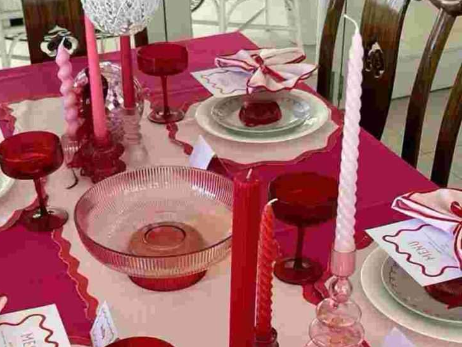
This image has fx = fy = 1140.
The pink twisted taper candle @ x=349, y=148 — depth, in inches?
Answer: Roughly 42.5 in
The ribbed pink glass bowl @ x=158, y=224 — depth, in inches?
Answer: Roughly 59.9 in
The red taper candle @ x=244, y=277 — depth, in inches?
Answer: Roughly 42.6 in
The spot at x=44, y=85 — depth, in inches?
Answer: Roughly 84.1 in
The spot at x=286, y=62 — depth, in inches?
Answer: Roughly 75.8 in
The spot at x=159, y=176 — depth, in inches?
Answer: Roughly 62.8 in
